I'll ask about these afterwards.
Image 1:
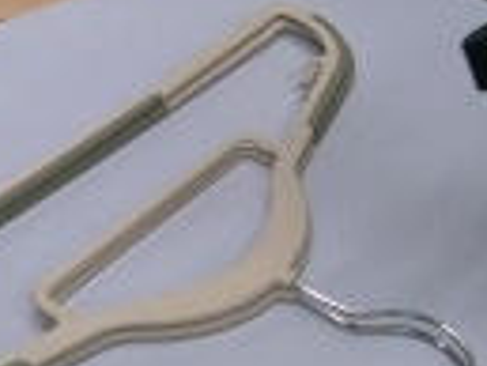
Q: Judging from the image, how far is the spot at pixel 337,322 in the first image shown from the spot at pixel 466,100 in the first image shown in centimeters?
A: ~20.0 cm
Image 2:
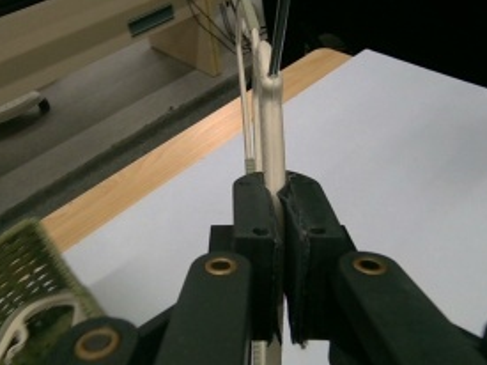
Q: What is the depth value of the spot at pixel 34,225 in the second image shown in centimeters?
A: ~32.8 cm
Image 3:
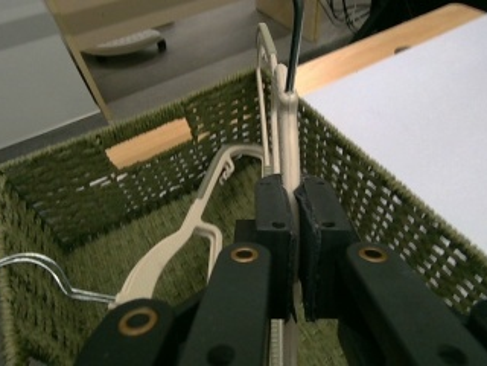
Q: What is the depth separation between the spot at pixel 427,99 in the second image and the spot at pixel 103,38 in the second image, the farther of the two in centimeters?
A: ~83.4 cm
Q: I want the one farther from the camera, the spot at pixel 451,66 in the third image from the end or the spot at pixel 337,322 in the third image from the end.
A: the spot at pixel 451,66 in the third image from the end
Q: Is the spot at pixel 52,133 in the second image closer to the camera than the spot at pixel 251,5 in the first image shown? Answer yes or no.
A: no
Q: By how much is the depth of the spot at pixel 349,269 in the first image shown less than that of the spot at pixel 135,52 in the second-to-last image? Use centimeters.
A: 176.8 cm
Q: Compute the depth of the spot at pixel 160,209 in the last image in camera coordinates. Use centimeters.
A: ~37.0 cm
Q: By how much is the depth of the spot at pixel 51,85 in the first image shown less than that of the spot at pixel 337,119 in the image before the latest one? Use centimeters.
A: 13.1 cm
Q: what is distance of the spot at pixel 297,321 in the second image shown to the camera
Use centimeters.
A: ~8.3 cm
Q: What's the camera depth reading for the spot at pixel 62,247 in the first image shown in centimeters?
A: ~34.5 cm
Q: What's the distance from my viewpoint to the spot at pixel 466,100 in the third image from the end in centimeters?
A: ~48.0 cm
